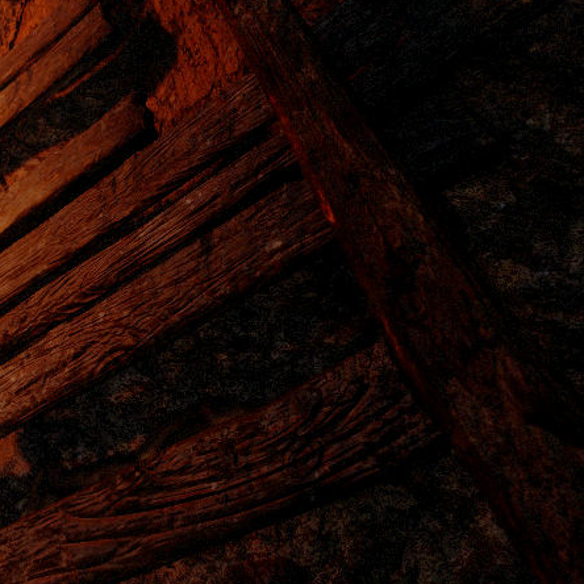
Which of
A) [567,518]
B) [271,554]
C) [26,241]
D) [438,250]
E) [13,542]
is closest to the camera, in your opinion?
[567,518]

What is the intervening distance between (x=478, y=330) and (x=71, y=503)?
116 centimetres

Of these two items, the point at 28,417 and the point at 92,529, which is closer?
the point at 92,529

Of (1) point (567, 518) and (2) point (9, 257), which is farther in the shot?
(2) point (9, 257)

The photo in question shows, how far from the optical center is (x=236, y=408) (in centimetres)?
165

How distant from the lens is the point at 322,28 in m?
1.33

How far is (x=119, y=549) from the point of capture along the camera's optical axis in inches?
42.8

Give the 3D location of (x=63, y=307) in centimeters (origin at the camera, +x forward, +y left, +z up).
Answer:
(143, 82, -5)

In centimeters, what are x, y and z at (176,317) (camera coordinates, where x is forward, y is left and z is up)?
(123, 35, -7)

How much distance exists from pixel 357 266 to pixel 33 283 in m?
1.34

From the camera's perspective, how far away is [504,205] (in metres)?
1.44

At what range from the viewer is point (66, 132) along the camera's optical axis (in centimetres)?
207

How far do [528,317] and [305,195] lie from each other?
2.58 ft

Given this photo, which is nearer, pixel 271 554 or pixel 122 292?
pixel 122 292

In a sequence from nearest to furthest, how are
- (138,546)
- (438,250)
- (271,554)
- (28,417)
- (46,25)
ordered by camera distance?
(438,250)
(138,546)
(28,417)
(271,554)
(46,25)

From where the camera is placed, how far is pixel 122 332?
129 centimetres

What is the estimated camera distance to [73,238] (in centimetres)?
150

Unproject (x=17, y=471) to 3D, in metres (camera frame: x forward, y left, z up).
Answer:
(1.73, 1.17, -0.76)

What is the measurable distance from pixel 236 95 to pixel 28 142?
144 centimetres

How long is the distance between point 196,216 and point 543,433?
1.04m

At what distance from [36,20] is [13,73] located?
0.47 metres

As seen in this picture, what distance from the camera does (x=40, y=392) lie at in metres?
1.35

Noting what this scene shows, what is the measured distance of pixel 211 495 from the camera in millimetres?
1038
